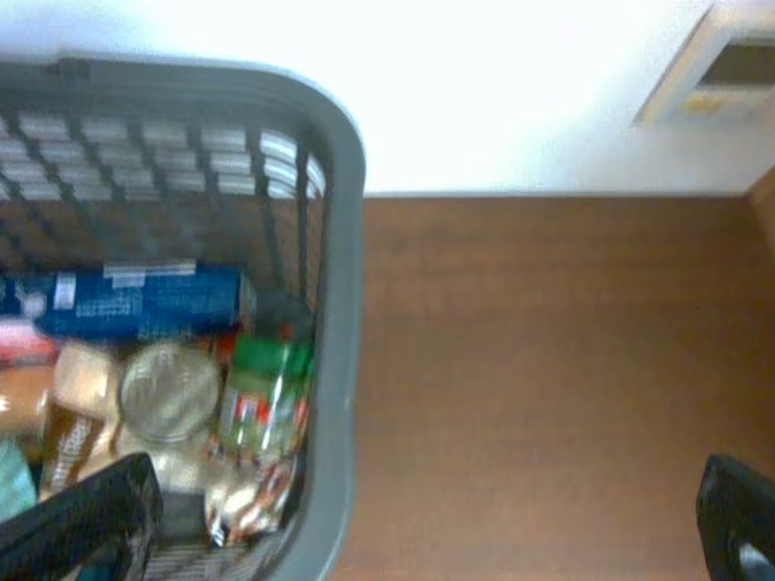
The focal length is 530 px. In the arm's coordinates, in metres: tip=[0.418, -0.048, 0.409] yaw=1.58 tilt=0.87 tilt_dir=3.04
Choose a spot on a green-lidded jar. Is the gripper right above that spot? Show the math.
Green-lidded jar: pixel (263, 420)
Going straight down, the gripper lands at: (372, 520)
Offset right in the image ≈ -0.088 m
Offset up in the image ≈ 0.067 m
Image right, in the arm's axes = (cos(yaw), sin(yaw)) = (cos(1.58), sin(1.58)) = (-0.009, 1.000)
Image up, in the arm's axes = (-sin(yaw), cos(yaw)) = (-1.000, -0.009)
Move = offset right × image right + offset up × image up = -0.088 × (-0.009, 1.000) + 0.067 × (-1.000, -0.009) = (-0.066, -0.089) m
New position = tip + move = (0.418, -0.048) + (-0.066, -0.089) = (0.352, -0.137) m
Length of the move = √((-0.066)² + (-0.089)²) = 0.111 m
Lined up (within 0.02 m)? 0.111 ≥ 0.02, so no
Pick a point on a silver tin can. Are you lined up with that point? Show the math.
Silver tin can: pixel (173, 380)
Going straight down, the gripper lands at: (372, 520)
Offset right in the image ≈ -0.162 m
Offset up in the image ≈ 0.096 m
Image right, in the arm's axes = (cos(yaw), sin(yaw)) = (cos(1.58), sin(1.58)) = (-0.009, 1.000)
Image up, in the arm's axes = (-sin(yaw), cos(yaw)) = (-1.000, -0.009)
Move = offset right × image right + offset up × image up = -0.162 × (-0.009, 1.000) + 0.096 × (-1.000, -0.009) = (-0.095, -0.163) m
New position = tip + move = (0.418, -0.048) + (-0.095, -0.163) = (0.323, -0.211) m
Length of the move = √((-0.095)² + (-0.163)²) = 0.189 m
Lined up (within 0.02 m)? 0.189 ≥ 0.02, so no
